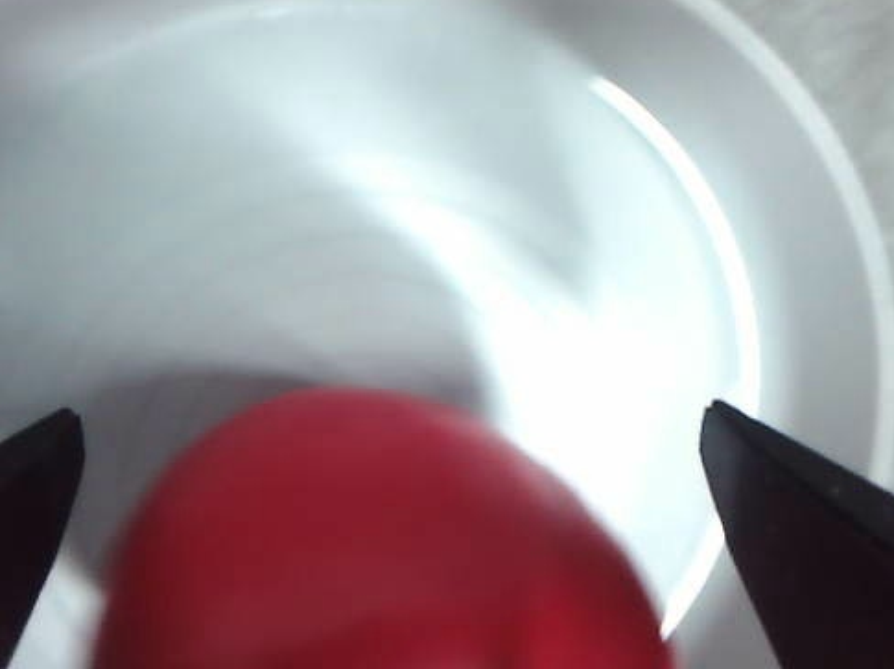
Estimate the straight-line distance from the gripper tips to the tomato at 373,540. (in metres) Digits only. 0.023
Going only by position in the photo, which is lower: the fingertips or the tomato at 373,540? the tomato at 373,540
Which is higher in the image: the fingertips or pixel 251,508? the fingertips
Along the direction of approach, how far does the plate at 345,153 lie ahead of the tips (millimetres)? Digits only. 19
